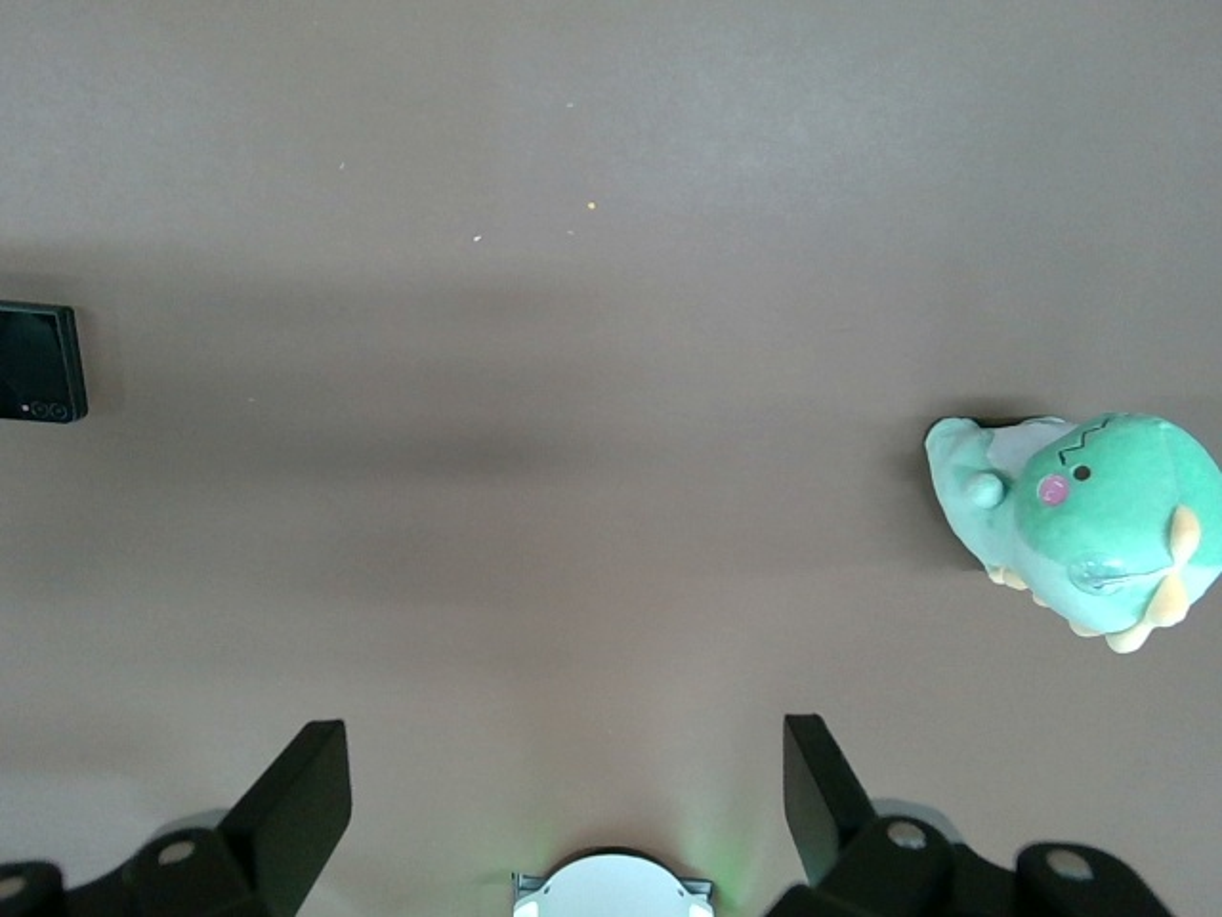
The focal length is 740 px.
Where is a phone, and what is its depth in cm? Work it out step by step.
Location: (39, 362)
Endpoints: (43, 304), (43, 421)
Size in the image = 421 - 304 = 117 px
True size ≈ 8.4 cm
Depth = focal length · true size / size in the image = 740 · 8.4 / 117 = 53.1 cm
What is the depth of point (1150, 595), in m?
0.386
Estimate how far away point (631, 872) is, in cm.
66.2
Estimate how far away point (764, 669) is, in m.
0.611
